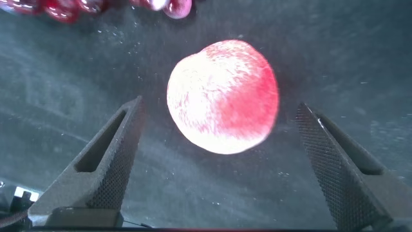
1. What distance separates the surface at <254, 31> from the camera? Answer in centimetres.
Roughly 14.0 centimetres.
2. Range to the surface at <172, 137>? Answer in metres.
Roughly 0.197 metres.
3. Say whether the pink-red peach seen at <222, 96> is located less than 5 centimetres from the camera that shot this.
No.
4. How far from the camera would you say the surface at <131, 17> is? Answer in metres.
Roughly 0.141 metres.
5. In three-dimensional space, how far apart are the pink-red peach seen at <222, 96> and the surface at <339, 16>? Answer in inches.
Roughly 3.9 inches.
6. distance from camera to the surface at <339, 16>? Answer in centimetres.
Roughly 13.0 centimetres.
